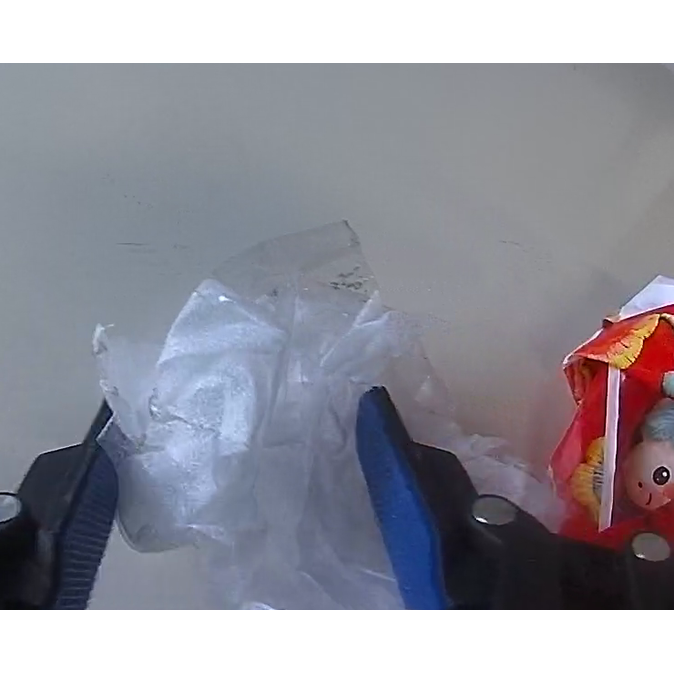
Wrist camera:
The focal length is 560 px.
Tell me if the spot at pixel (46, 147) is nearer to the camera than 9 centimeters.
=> No.
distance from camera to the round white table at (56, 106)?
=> 15.4 centimeters.
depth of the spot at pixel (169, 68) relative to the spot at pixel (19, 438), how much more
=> 7.2 centimeters.
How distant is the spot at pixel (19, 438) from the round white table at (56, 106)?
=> 11.1 centimeters.
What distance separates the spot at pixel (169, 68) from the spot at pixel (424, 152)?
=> 9.9 centimeters.
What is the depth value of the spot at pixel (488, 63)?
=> 25.4 centimeters.
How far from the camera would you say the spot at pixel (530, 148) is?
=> 22.4 centimeters.
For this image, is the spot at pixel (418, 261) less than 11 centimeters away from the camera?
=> No.
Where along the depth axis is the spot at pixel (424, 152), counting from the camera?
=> 19.8 centimeters.
